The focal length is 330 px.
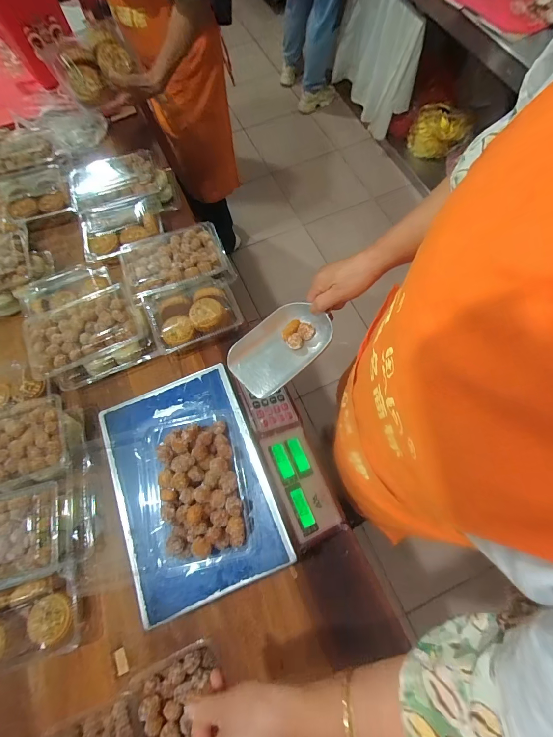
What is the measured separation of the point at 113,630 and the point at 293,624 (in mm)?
292

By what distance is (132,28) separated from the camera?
74.2 centimetres

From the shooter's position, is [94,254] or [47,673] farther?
[94,254]

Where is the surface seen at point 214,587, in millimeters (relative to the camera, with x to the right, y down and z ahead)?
(-87, 307, 461)

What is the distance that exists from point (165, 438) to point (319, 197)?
1526 mm

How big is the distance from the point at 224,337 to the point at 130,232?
32.8 cm

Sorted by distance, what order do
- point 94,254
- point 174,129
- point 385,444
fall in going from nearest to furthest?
point 385,444 → point 94,254 → point 174,129

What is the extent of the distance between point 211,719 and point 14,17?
135.8 centimetres

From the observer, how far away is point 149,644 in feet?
1.73

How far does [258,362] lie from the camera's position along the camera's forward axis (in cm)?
48.8

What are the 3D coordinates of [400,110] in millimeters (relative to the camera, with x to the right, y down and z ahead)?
(559, -1164, 1480)

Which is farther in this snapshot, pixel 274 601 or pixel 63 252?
pixel 63 252

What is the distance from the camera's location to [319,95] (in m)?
1.72

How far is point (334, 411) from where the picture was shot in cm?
143.5

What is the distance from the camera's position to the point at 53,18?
0.79 m

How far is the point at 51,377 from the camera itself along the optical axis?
60.4cm

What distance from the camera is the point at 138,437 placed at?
533 mm

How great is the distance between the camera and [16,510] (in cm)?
50.4

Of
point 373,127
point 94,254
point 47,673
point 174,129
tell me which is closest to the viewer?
point 47,673

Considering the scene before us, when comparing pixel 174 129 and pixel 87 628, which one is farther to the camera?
pixel 174 129

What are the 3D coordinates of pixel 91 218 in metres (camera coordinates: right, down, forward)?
(-0.418, -0.339, 0.741)

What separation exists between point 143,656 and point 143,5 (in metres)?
1.25

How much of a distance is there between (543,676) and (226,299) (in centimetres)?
64.6
